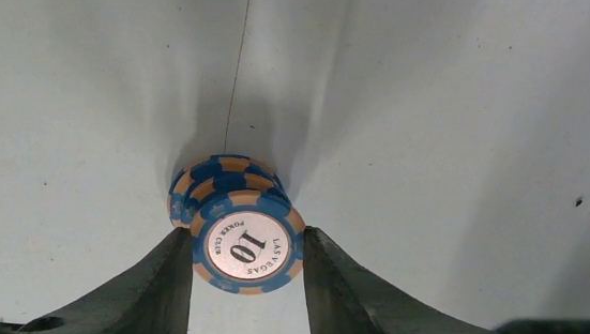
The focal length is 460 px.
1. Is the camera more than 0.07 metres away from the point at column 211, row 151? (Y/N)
Y.
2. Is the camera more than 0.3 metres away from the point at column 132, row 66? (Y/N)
N.
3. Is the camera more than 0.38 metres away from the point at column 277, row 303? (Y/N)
N.
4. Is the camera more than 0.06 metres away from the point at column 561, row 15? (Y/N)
Y.
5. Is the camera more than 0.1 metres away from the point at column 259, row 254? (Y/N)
Y.
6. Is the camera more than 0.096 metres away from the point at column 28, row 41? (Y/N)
Y.
